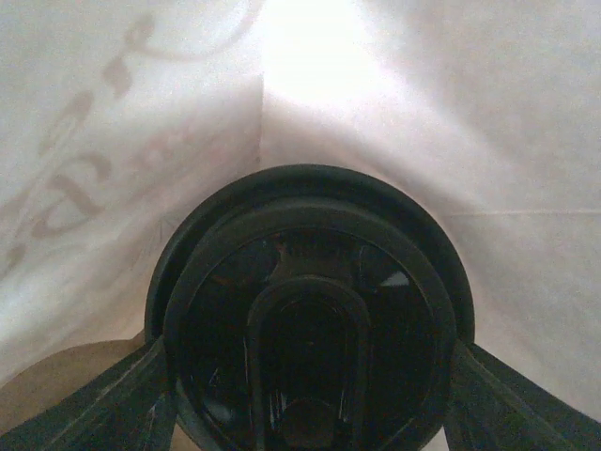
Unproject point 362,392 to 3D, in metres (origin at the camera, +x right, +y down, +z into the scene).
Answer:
(0.015, 0.040, 0.088)

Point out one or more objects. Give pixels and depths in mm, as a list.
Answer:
- round black lid [310,310]: 86 mm

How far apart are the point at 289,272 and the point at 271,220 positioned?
1.3 centimetres

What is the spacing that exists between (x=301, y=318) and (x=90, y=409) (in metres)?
0.045

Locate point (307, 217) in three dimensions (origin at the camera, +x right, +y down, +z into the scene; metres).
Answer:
(0.001, -0.002, 0.083)

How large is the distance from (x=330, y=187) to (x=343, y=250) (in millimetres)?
18

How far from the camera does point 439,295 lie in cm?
8.7

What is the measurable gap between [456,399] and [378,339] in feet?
0.068

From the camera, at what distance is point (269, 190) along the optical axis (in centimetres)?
9.4

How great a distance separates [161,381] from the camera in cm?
8.1

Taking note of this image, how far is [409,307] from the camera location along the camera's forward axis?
0.286 feet

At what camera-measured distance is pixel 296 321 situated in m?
0.086

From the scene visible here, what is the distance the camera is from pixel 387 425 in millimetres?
91

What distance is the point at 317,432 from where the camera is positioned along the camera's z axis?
0.296 ft

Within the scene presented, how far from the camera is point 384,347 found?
0.291 ft
